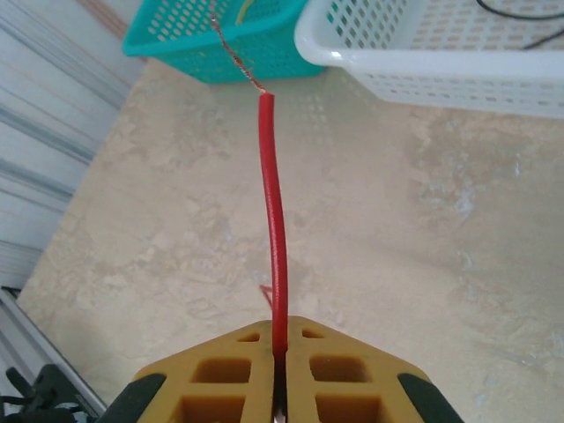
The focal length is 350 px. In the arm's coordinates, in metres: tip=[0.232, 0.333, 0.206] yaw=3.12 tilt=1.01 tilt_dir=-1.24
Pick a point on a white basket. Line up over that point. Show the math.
White basket: at (445, 53)
Spot straight below the gripper: (412, 360)
Offset right in the image ≈ 0.062 m
Offset up in the image ≈ 0.155 m
Image right, in the arm's axes = (cos(yaw), sin(yaw)) = (cos(3.12), sin(3.12)) = (-1.000, 0.022)
Image up, in the arm's axes = (-sin(yaw), cos(yaw)) = (-0.022, -1.000)
Move = offset right × image right + offset up × image up = 0.062 × (-1.000, 0.022) + 0.155 × (-0.022, -1.000) = (-0.065, -0.154) m
New position = tip + move = (0.232, 0.333) + (-0.065, -0.154) = (0.167, 0.179) m
Length of the move = √((-0.065)² + (-0.154)²) = 0.167 m
Already lined up (within 0.02 m)? 0.167 ≥ 0.02, so no
